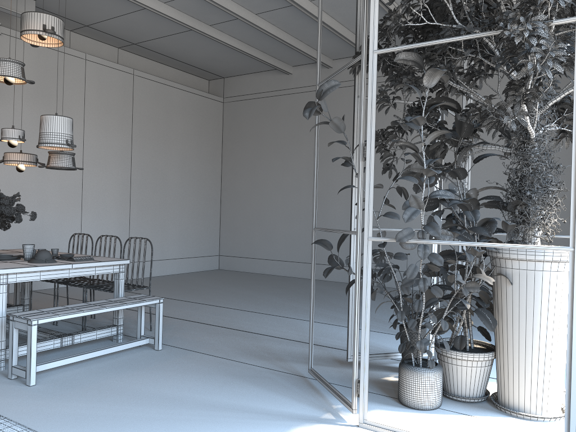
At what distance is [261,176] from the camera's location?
1066 cm

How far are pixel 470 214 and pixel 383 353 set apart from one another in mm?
1642

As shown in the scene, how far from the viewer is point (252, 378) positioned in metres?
3.82

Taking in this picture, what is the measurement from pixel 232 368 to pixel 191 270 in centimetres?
666

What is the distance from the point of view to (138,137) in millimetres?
9281

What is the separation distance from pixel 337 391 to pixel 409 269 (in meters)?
0.98

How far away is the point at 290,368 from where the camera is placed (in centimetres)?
410

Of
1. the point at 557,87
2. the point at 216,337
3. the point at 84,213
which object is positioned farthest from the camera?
the point at 84,213

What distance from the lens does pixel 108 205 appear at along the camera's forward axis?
8759 mm

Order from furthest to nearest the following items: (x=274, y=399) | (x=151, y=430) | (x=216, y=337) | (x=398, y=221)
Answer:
1. (x=398, y=221)
2. (x=216, y=337)
3. (x=274, y=399)
4. (x=151, y=430)

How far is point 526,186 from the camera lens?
3.29m

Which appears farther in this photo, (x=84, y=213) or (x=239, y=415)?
(x=84, y=213)

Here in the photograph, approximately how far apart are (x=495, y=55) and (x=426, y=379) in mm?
2153

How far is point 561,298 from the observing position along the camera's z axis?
315 centimetres

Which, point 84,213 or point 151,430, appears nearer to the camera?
point 151,430

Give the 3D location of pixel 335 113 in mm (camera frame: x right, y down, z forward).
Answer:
(926, -1989, 9716)

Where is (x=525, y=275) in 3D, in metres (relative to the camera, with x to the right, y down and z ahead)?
(1.51, 0.38, 3.17)

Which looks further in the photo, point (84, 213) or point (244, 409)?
point (84, 213)

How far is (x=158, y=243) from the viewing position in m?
9.76

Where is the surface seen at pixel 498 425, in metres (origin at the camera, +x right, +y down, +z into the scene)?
(1.30, 1.29, 3.08)

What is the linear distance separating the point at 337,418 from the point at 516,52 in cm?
234

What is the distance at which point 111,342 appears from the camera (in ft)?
15.6

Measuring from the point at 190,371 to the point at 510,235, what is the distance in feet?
8.50
